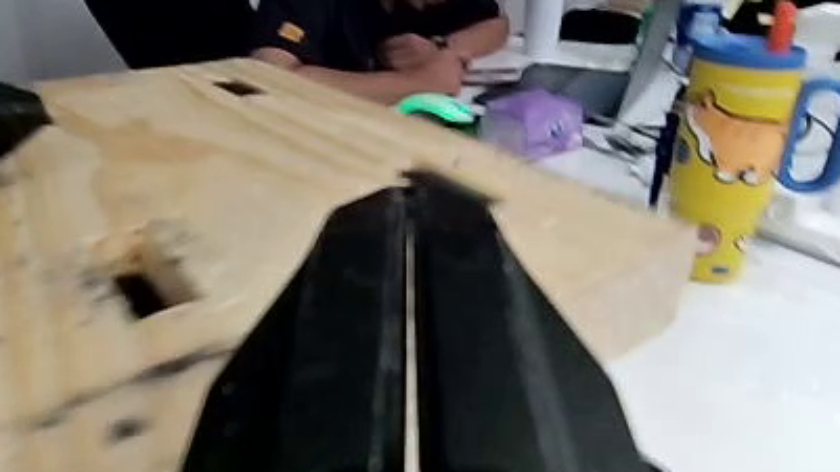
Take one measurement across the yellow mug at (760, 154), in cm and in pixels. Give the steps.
Actual span: about 20.1 cm
Opposite edges: (734, 277), (783, 52)
Apparent span = sqrt((783 - 734)^2 + (277 - 52)^2) = 230 px
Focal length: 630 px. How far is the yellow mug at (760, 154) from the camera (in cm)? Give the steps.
Depth = focal length * actual span / apparent span = 630 * 20.1 / 230 = 55.1 cm
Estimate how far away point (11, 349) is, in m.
0.117
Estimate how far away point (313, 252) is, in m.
0.082
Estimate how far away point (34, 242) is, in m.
0.151
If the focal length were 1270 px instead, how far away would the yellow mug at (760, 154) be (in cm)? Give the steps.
Depth = focal length * actual span / apparent span = 1270 * 20.1 / 230 = 111.0 cm
